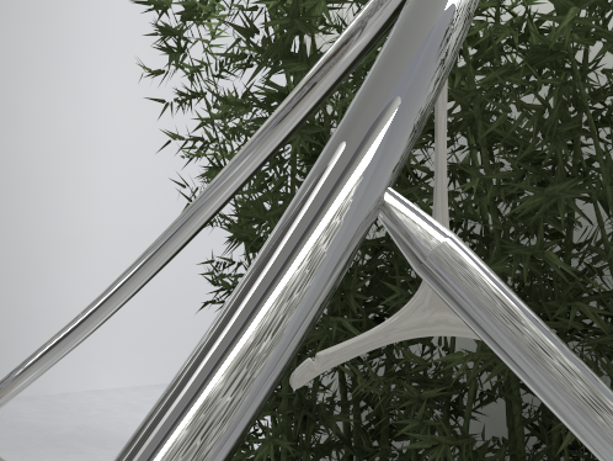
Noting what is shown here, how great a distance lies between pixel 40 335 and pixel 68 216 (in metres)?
1.00

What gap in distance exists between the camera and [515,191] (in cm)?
356

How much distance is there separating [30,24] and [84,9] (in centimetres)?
49

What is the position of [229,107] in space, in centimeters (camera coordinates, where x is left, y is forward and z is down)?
(31, 445, -50)

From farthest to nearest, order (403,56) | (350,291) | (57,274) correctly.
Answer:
1. (57,274)
2. (350,291)
3. (403,56)

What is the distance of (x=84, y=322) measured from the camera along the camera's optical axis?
266 cm

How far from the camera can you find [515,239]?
358cm

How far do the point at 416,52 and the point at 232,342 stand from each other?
0.32 metres

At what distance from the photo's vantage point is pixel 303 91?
6.69 ft

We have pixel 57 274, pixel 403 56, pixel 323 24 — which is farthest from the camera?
pixel 57 274

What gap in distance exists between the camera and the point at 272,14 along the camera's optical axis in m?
4.55

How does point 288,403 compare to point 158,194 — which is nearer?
point 288,403

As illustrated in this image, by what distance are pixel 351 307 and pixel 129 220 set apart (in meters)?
5.34

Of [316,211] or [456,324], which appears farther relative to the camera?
[456,324]

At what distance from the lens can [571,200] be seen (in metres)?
3.41

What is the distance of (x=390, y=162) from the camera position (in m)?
0.82

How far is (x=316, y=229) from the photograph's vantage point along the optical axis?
29.8 inches

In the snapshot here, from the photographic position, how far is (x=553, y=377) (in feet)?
2.49

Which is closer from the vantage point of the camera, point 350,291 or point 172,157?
point 350,291

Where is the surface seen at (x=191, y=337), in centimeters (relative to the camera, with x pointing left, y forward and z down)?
(100, 946, 93)

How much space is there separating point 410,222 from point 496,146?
10.2 feet

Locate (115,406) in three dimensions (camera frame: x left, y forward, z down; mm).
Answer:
(1471, 8278, 1352)

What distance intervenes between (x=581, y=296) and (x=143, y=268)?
169 cm
